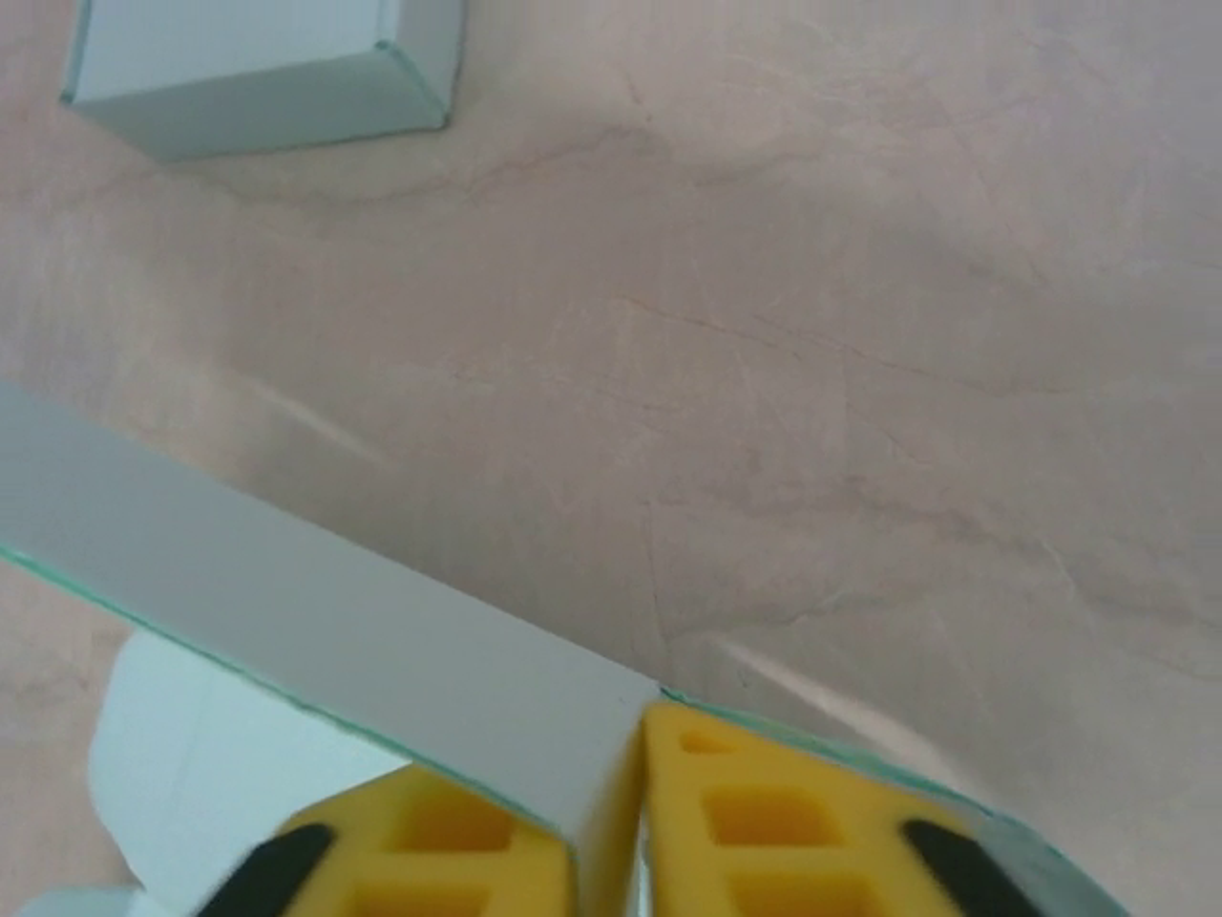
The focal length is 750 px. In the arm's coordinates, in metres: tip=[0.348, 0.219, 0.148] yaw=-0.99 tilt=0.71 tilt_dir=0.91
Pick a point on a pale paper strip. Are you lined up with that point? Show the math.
Pale paper strip: pixel (342, 616)
Spot straight below the gripper: (736, 668)
Offset right in the image ≈ -0.021 m
Offset up in the image ≈ 0.016 m
Image right, in the arm's axes = (cos(yaw), sin(yaw)) = (cos(-0.99), sin(-0.99)) = (0.549, -0.836)
Image up, in the arm's axes = (-sin(yaw), cos(yaw)) = (0.836, 0.549)
Move = offset right × image right + offset up × image up = -0.021 × (0.549, -0.836) + 0.016 × (0.836, 0.549) = (0.002, 0.026) m
Goal = tip + move = (0.348, 0.219) + (0.002, 0.026) = (0.350, 0.245) m
Distance to move = √(0.002² + 0.026²) = 0.026 m
Lined up (within 0.02 m)? 0.026 ≥ 0.02, so no
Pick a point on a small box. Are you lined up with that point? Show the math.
Small box: pixel (266, 83)
Spot straight below the gripper: (736, 668)
Offset right in the image ≈ -0.152 m
Offset up in the image ≈ 0.204 m
Image right, in the arm's axes = (cos(yaw), sin(yaw)) = (cos(-0.99), sin(-0.99)) = (0.549, -0.836)
Image up, in the arm's axes = (-sin(yaw), cos(yaw)) = (0.836, 0.549)
Move = offset right × image right + offset up × image up = -0.152 × (0.549, -0.836) + 0.204 × (0.836, 0.549) = (0.087, 0.239) m
Goal = tip + move = (0.348, 0.219) + (0.087, 0.239) = (0.435, 0.458) m
Distance to move = √(0.087² + 0.239²) = 0.254 m
Lined up (within 0.02 m)? 0.254 ≥ 0.02, so no
